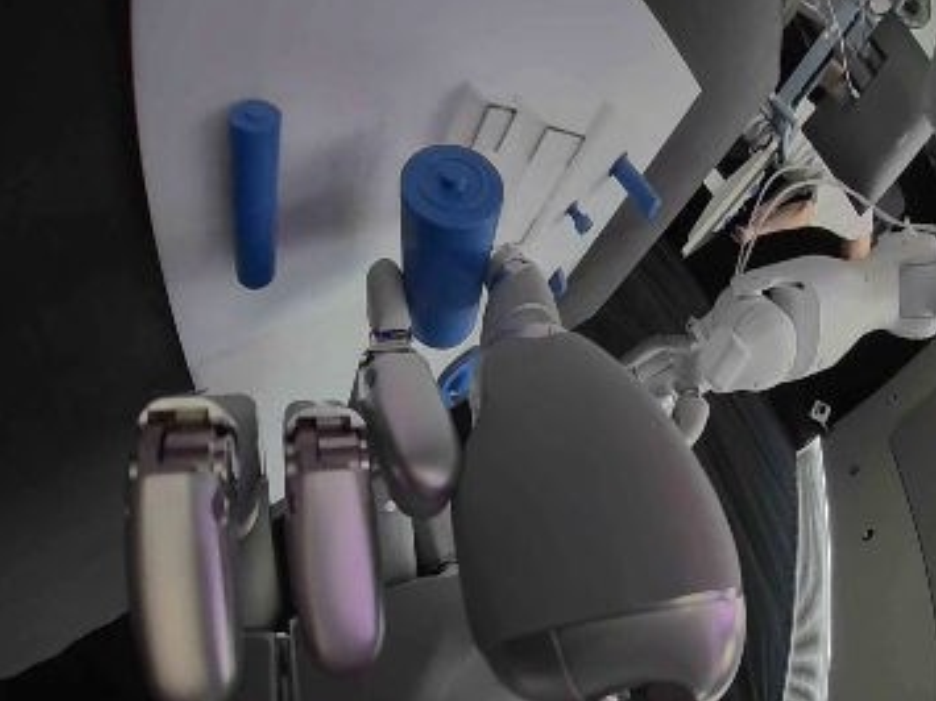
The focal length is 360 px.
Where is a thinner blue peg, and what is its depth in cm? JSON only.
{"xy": [254, 191], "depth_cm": 8.5}
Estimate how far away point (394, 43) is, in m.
0.095
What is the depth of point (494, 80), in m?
0.132
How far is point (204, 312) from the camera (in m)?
0.117
